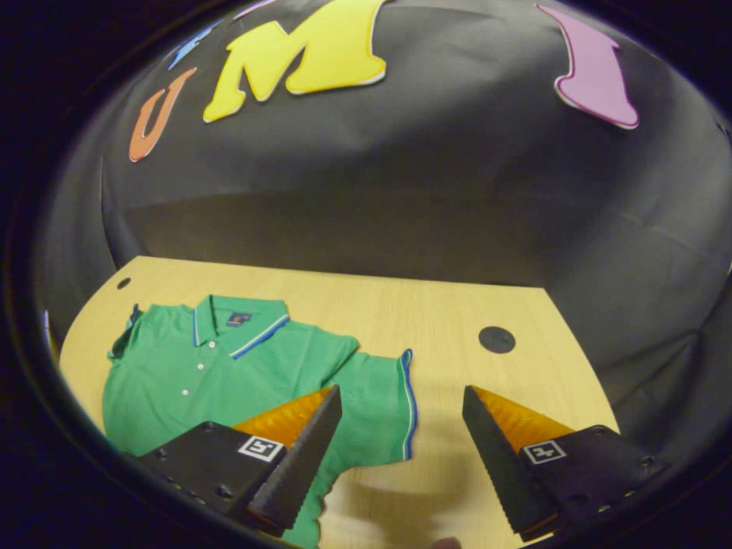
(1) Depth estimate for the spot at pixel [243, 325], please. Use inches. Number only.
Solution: 12.5
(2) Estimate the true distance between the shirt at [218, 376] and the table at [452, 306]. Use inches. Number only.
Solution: 13.7
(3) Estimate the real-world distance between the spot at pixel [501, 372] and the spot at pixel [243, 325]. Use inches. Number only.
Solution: 13.6
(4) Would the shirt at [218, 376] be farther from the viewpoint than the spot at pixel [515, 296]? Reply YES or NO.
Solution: NO
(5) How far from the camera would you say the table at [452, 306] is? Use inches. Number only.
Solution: 14.3
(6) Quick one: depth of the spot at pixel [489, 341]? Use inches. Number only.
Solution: 11.4
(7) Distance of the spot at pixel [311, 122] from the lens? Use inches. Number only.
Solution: 10.9
